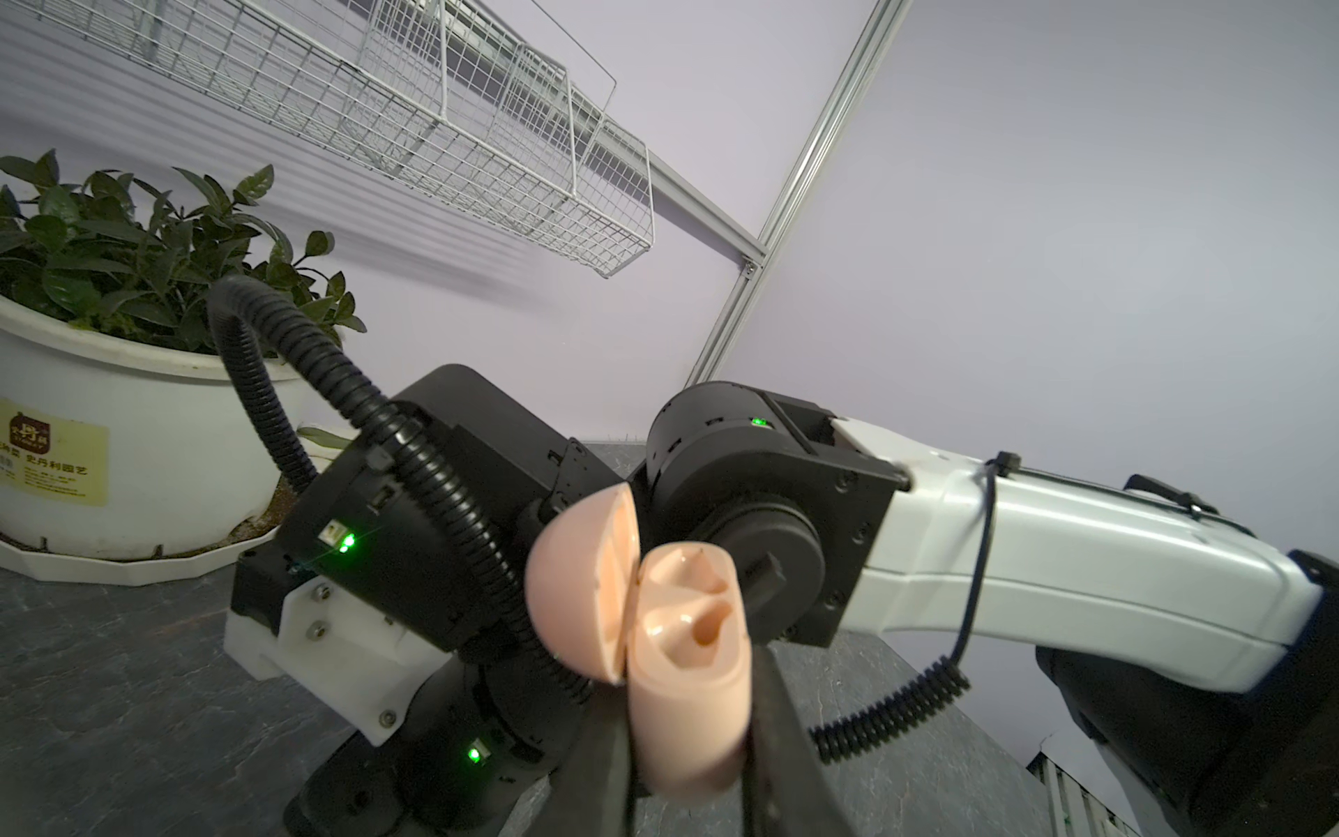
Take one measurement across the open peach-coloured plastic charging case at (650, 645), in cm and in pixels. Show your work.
Actual span ~ 2.6 cm
Edge pixels: (601, 681), (737, 584)
Span in pixels = sqrt((737 - 601)**2 + (681 - 584)**2) = 167 px
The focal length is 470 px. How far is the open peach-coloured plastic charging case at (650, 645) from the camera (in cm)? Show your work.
Depth = focal length * actual span / span in pixels = 470 * 2.6 / 167 = 7.3 cm
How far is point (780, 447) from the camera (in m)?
0.13
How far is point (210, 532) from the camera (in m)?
0.31
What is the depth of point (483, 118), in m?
0.45
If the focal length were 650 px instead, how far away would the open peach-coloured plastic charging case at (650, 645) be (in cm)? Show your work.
Depth = focal length * actual span / span in pixels = 650 * 2.6 / 167 = 10.1 cm
